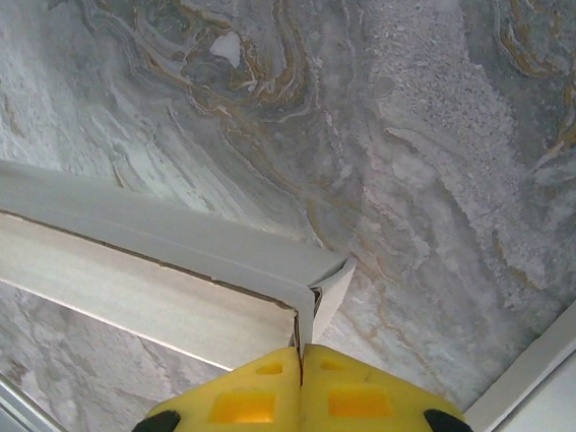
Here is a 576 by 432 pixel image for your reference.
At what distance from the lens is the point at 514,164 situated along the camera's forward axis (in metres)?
0.21

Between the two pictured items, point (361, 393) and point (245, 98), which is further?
point (245, 98)

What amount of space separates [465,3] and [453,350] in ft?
0.62

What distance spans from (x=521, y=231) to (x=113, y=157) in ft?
0.83

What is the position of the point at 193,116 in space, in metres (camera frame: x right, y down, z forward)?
(-0.059, -0.063, 0.251)

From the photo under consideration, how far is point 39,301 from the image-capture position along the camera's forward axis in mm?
290

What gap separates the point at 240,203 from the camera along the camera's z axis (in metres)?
0.25

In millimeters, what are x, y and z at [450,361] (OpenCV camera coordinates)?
(93, 83, 223)

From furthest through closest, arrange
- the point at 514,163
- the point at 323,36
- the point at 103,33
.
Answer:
the point at 103,33 → the point at 323,36 → the point at 514,163

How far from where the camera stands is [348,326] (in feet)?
0.77

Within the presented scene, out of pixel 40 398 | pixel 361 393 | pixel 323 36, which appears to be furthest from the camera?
pixel 40 398

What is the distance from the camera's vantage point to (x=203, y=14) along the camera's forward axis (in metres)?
0.24

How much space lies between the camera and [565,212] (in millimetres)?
204

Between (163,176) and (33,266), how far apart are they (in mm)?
143

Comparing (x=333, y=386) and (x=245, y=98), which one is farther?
(x=245, y=98)

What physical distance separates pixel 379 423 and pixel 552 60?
21.8 cm

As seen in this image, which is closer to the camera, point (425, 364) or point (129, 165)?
point (425, 364)

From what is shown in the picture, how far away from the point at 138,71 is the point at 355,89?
141mm

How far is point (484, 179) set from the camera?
21.2 centimetres

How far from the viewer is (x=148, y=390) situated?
272mm

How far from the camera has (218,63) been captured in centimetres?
24.5

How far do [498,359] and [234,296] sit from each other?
18.3cm

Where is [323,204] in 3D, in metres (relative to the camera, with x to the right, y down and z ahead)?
(0.021, -0.007, 0.235)
